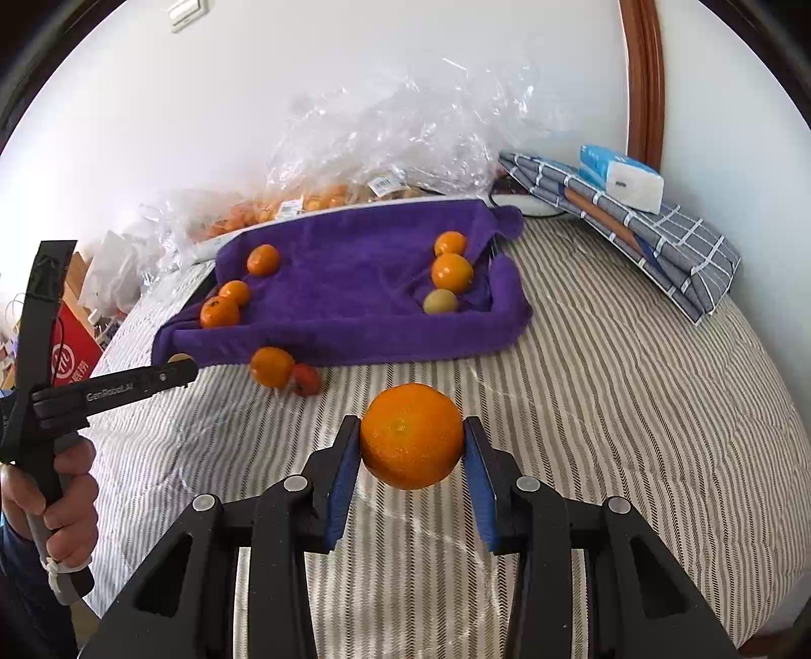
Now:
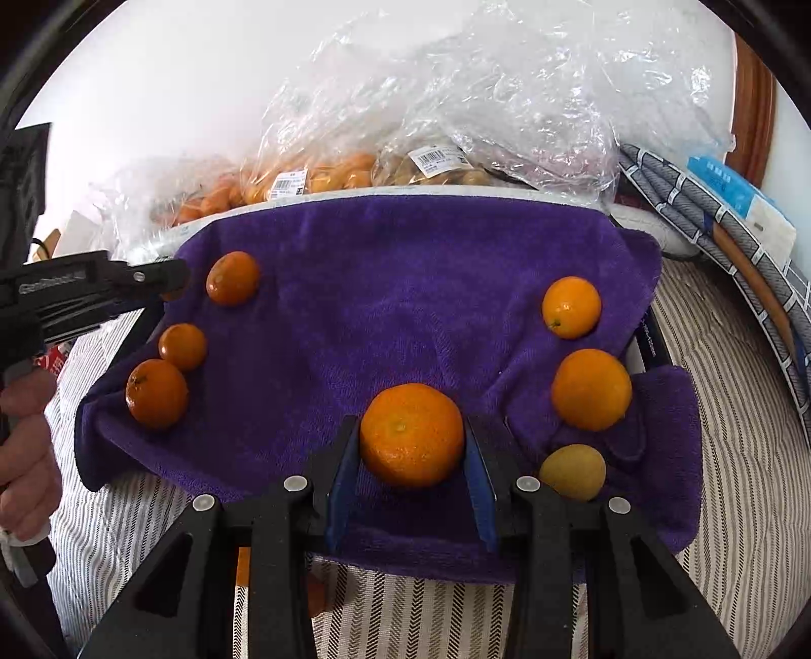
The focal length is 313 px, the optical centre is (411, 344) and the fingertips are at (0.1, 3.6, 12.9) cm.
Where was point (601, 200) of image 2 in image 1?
[483, 192]
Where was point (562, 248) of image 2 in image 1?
[454, 223]
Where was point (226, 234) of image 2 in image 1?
[253, 239]
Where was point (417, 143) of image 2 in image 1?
[373, 176]
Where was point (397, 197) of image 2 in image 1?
[359, 209]
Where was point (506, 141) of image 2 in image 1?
[426, 167]
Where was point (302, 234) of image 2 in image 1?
[304, 235]
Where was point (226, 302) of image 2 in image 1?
[260, 271]
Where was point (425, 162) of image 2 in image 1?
[378, 188]
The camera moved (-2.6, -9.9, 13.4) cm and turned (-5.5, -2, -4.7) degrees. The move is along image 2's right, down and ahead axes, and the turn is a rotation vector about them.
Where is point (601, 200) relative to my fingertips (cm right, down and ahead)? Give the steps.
Match in image 1: (483, 192)
Lens distortion: too large to triangulate
Depth by eye ≈ 17.8 cm
Right of the camera ≈ 13.8 cm
Down from the camera ≈ -10.4 cm
Offset = (right, down, depth) - fingertips = (13.8, -10.4, 17.8) - (0.1, 3.6, 12.9) = (13.7, -14.0, 4.9) cm
Would the fingertips close on that exact spot? no
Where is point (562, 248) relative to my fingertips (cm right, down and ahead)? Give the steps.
Match in image 1: (454, 223)
Lens distortion: too large to triangulate
Depth by eye ≈ 17.7 cm
Right of the camera ≈ 9.6 cm
Down from the camera ≈ -6.2 cm
Offset = (right, down, depth) - fingertips = (9.6, -6.2, 17.7) - (0.1, 3.6, 12.9) = (9.5, -9.8, 4.8) cm
Would the fingertips close on that exact spot? no
